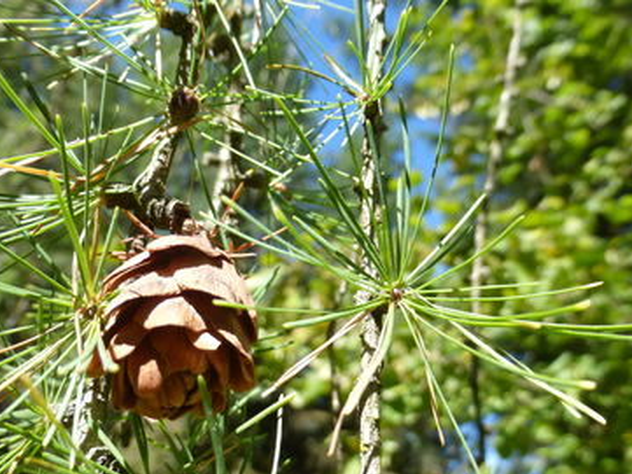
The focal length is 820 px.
Query: I want to know how far the pine cone seen at <177, 329> is from the camera. Answer in centimetres. Don't use digits.
Result: twelve centimetres
Query: With the gripper opened to 1 centimetre, will the pine cone seen at <177, 329> fit between the fingers? Reply YES or NO.
Result: NO
